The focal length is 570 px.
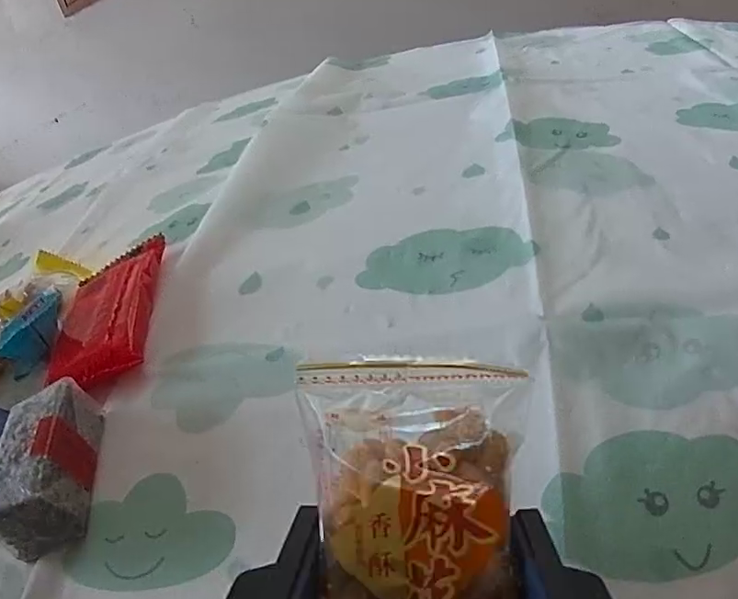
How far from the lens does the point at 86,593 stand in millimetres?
148

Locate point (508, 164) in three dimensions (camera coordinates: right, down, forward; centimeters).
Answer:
(6.8, -6.8, 27.1)

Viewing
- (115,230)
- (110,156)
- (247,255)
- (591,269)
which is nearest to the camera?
(591,269)

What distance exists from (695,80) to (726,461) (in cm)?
29.5

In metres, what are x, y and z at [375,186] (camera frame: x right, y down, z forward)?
(0.003, -0.060, 0.293)

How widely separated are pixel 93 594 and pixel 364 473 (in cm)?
11.6

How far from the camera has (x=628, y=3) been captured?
93.9 cm

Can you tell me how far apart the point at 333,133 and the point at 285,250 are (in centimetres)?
13.7

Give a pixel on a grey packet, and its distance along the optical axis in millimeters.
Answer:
(41,472), 160 millimeters

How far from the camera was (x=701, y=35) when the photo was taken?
38.7cm

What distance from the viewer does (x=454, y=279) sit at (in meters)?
0.212

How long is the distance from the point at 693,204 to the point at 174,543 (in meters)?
0.235

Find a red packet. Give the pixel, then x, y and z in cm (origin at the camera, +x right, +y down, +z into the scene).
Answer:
(111, 310), at (-12.2, 0.3, 25.0)

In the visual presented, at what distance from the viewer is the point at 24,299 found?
0.289 meters

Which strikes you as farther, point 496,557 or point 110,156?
point 110,156

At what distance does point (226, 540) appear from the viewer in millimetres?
152

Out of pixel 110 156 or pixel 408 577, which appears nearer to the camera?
pixel 408 577

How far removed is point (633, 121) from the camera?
0.280 meters

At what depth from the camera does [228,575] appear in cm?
14.2
